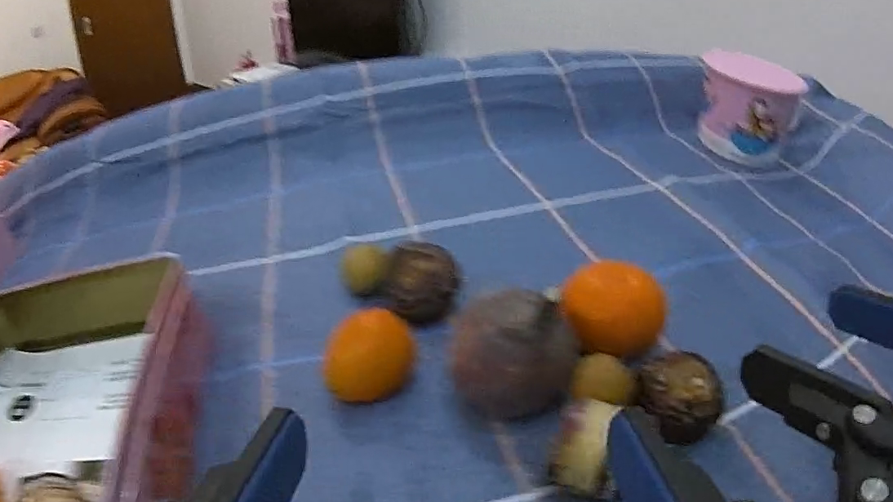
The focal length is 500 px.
The orange at pixel (370, 352) is the target; the vertical direction the pink tin at pixel (752, 112) needs to travel in the image is down.
In terms of distance from the viewer, the orange at pixel (370, 352) is, compared with the pink tin at pixel (752, 112), closer.
The side of the image the orange at pixel (370, 352) must move toward to reach the pink tin at pixel (752, 112) is the right.
